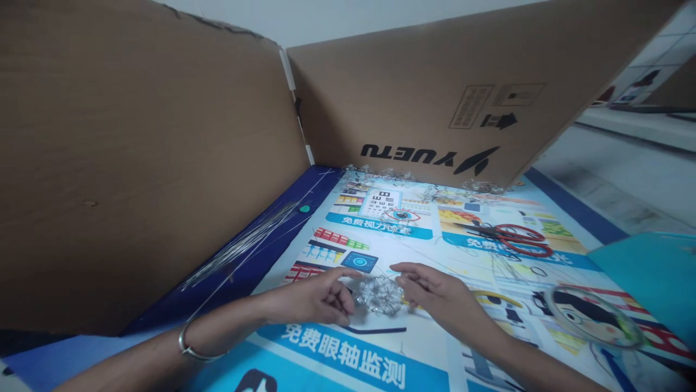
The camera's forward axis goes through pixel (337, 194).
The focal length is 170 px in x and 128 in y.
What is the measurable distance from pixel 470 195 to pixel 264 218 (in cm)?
57.0

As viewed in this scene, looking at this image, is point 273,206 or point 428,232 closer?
point 428,232

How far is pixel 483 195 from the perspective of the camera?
0.476m

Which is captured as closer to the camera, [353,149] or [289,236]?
[289,236]

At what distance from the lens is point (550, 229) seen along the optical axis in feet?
1.244

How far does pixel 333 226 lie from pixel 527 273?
1.203ft

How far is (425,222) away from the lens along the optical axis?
415 mm

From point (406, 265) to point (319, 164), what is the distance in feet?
1.974

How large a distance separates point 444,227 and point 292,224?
36.0 cm

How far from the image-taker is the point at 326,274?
9.41 inches

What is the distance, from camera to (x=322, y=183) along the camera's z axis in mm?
598

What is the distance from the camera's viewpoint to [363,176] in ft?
1.939

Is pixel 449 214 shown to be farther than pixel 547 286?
Yes

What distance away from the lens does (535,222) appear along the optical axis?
0.398m

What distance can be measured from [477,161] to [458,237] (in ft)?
0.912

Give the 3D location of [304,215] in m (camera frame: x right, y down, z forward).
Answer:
(-0.089, 0.074, 0.460)

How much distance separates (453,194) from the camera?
469 millimetres

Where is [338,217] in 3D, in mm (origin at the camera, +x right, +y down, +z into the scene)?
(2, 79, 440)

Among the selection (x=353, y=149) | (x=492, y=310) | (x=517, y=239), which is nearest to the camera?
(x=492, y=310)

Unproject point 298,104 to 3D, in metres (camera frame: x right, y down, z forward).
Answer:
(-0.128, -0.390, 0.562)

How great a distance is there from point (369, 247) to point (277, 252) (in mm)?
193

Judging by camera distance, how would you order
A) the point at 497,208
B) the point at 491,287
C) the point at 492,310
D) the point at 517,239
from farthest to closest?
1. the point at 497,208
2. the point at 517,239
3. the point at 491,287
4. the point at 492,310

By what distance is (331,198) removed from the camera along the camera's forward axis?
0.514 metres
